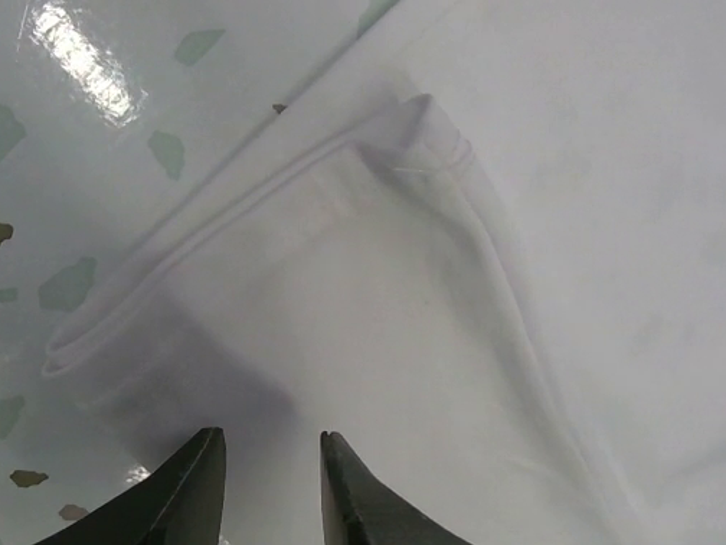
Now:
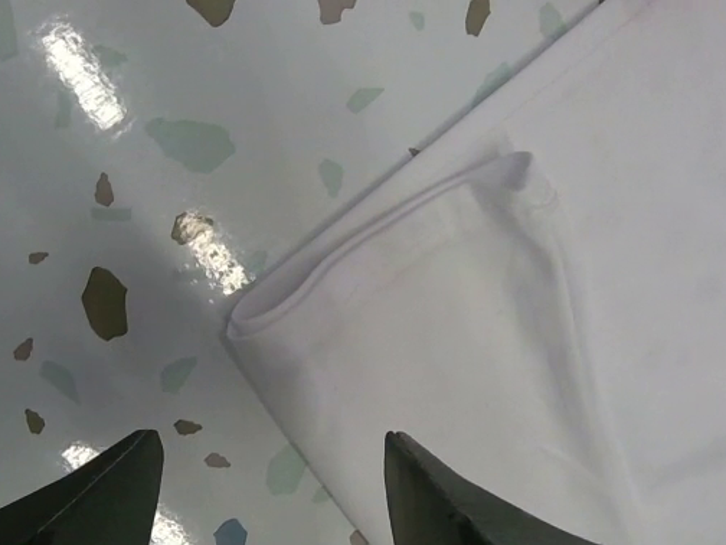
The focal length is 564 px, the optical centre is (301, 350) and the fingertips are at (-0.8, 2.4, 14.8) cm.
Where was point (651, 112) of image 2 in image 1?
[608, 23]
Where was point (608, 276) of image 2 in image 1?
[566, 243]
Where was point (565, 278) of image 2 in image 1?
[496, 255]
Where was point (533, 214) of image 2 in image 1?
[435, 178]
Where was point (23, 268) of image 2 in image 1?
out of view
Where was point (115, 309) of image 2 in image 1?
out of view
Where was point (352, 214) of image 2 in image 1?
[201, 198]
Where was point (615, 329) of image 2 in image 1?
[585, 309]
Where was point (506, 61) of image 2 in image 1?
out of view
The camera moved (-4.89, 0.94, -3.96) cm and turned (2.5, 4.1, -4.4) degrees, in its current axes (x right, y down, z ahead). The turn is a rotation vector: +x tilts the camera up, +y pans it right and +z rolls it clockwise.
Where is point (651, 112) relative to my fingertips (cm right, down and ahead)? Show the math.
Same point in image 1: (608, 23)
Lens distortion: small
Corrected for the turn = (608, 23) rotated by (-2.5, -4.1, 4.4) degrees = (573, 87)
Shift in x = 573 − 651 = -78 px
Pixels from centre = 573 − 301 = 272 px
Depth = (focal length × move right − pixels from centre × move ahead) / shift = (564 × (-4.89) − 272 × (-3.96)) / (-78) = (-2757.96 − (-1077.12)) / (-78) = -1680.84 / (-78) = 21.5 cm
Right of the camera ≈ 13.5 cm
Down from the camera ≈ -9.2 cm
From the fingertips = (right, down, depth) − fingertips = (13.5, -9.2, 21.5) − (-0.8, 2.4, 14.8) = (14.3, -11.6, 6.7) cm
If I closed now, would that point be between the fingertips? no
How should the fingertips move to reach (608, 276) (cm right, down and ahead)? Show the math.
Same point in image 1: (566, 243)
Lens distortion: small
Corrected for the turn = (566, 243) rotated by (-2.5, -4.1, 4.4) degrees = (523, 289)
Shift in x = 523 − 608 = -85 px
Pixels from centre = 523 − 301 = 222 px
Depth = (focal length × move right − pixels from centre × move ahead) / shift = (564 × (-4.89) − 222 × (-3.96)) / (-85) = (-2757.96 − (-879.12)) / (-85) = -1878.84 / (-85) = 22.1 cm
Right of the camera ≈ 12.2 cm
Down from the camera ≈ -3.0 cm
From the fingertips = (right, down, depth) − fingertips = (12.2, -3.0, 22.1) − (-0.8, 2.4, 14.8) = (13.0, -5.4, 7.3) cm
If I closed now, would that point be between the fingertips? no
